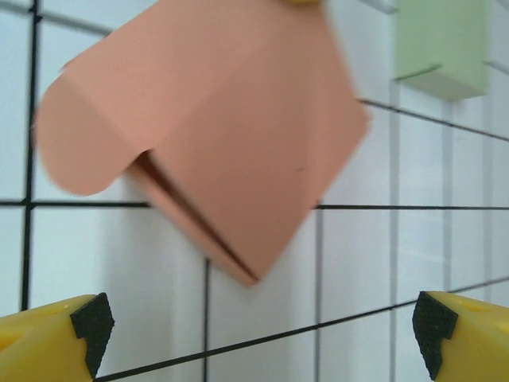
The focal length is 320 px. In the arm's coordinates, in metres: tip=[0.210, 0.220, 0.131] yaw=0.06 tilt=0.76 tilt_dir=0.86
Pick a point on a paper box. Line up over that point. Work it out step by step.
Paper box: at (221, 103)
Going straight down, the gripper lands at: (154, 261)
Error right in the image ≈ 0.016 m
Error up in the image ≈ 0.083 m
Image right, in the arm's axes = (cos(yaw), sin(yaw)) = (cos(0.06), sin(0.06)) = (0.998, 0.060)
Image up, in the arm's axes = (-sin(yaw), cos(yaw)) = (-0.060, 0.998)
Move = error right * image right + error up * image up = 0.016 * (0.998, 0.060) + 0.083 * (-0.060, 0.998) = (0.011, 0.084) m
Target = tip + move = (0.210, 0.220) + (0.011, 0.084) = (0.221, 0.304) m
Length of the move = sqrt(0.011^2 + 0.084^2) = 0.085 m
Lined up before moving (within 0.02 m)? 0.085 >= 0.02, so no
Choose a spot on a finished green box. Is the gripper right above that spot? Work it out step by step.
Finished green box: at (442, 33)
Going straight down, the gripper lands at: (154, 261)
Error right in the image ≈ 0.249 m
Error up in the image ≈ 0.191 m
Image right, in the arm's axes = (cos(yaw), sin(yaw)) = (cos(0.06), sin(0.06)) = (0.998, 0.060)
Image up, in the arm's axes = (-sin(yaw), cos(yaw)) = (-0.060, 0.998)
Move = error right * image right + error up * image up = 0.249 * (0.998, 0.060) + 0.191 * (-0.060, 0.998) = (0.237, 0.206) m
Target = tip + move = (0.210, 0.220) + (0.237, 0.206) = (0.447, 0.426) m
Length of the move = sqrt(0.237^2 + 0.206^2) = 0.314 m
Lined up (within 0.02 m)? 0.314 >= 0.02, so no
